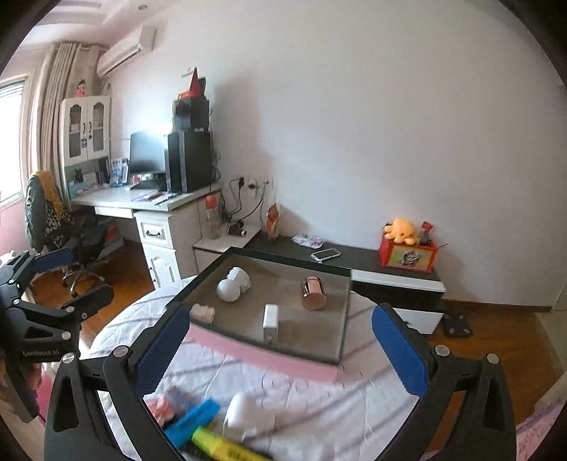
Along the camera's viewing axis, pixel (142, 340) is 6.9 cm out.
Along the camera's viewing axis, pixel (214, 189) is 135.9 cm out.
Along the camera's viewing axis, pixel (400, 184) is 111.5 cm out.
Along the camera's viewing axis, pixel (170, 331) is 8.4 cm out.
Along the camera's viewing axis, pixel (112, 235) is 188.2 cm out.
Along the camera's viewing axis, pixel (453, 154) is 92.8 cm out.
